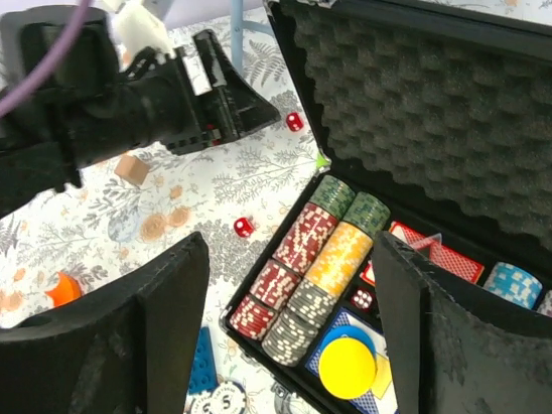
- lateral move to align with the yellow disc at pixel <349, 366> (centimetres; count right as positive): +5.0
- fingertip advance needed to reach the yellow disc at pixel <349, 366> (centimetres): 4.2
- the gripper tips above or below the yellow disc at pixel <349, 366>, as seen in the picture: above
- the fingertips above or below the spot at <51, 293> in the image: above
